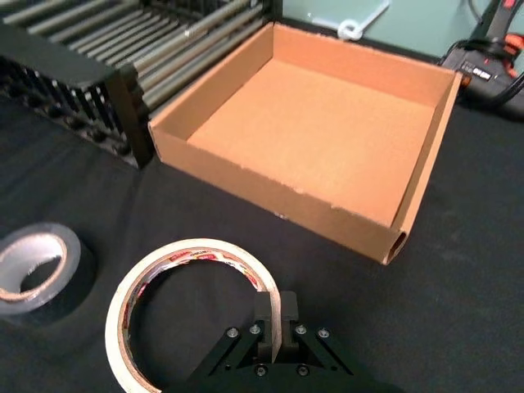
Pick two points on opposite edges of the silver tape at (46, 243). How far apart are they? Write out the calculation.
Physical size ≈ 6.1 cm
Opposite edges: (47, 223), (47, 322)
Size in pixels = 322 − 223 = 99 px
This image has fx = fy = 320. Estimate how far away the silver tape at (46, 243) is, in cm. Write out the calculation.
Depth = focal length × physical size / size in pixels = 320 × 6.1 / 99 = 19.7 cm
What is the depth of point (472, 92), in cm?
30.9
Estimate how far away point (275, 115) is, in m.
0.31
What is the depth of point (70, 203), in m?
0.25
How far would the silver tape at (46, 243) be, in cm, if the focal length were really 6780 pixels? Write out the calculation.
Depth = focal length × physical size / size in pixels = 6780 × 6.1 / 99 = 417.8 cm
